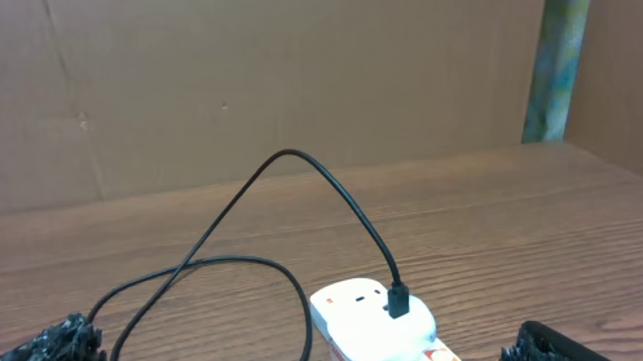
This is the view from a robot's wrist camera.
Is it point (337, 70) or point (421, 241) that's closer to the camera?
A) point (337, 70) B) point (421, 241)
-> B
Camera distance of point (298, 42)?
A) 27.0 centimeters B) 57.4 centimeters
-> B
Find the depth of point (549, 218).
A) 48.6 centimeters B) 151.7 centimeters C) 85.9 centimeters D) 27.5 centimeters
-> A
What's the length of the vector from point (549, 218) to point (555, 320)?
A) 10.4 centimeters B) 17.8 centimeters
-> B
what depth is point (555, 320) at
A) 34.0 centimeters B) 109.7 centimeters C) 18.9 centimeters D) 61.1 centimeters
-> A
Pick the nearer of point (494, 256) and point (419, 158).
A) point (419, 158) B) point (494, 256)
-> B
